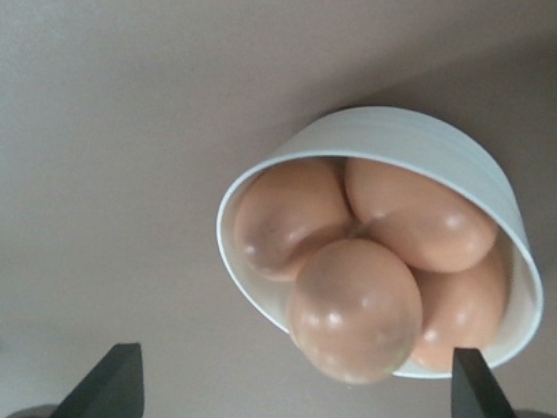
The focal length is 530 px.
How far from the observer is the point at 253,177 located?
190 millimetres

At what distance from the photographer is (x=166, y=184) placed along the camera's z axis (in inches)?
10.86

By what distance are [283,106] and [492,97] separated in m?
0.081

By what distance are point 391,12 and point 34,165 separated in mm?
229

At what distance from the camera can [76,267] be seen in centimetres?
37.8

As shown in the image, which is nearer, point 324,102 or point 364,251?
point 364,251

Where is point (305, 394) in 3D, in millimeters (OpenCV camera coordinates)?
(20, 130, 382)

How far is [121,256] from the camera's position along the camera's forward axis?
1.130 feet

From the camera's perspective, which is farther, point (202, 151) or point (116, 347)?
point (202, 151)

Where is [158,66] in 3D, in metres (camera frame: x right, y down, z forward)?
(-0.050, -0.060, 0.223)

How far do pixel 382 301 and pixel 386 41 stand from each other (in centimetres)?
8.6

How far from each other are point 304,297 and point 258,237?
29mm

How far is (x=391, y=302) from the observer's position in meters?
0.163

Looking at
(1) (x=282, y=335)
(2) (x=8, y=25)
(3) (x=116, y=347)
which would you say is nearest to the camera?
(3) (x=116, y=347)

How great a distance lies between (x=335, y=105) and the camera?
200 mm

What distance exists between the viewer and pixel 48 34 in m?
0.234

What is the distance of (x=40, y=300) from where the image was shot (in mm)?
440

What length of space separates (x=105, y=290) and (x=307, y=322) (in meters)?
0.249

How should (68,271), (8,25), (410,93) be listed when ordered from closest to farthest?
1. (410,93)
2. (8,25)
3. (68,271)

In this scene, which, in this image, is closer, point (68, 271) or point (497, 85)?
point (497, 85)

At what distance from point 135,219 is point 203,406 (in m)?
0.228

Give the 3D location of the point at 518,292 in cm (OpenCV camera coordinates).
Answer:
(8.6, 3.0, 18.3)

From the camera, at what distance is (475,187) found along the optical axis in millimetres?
151
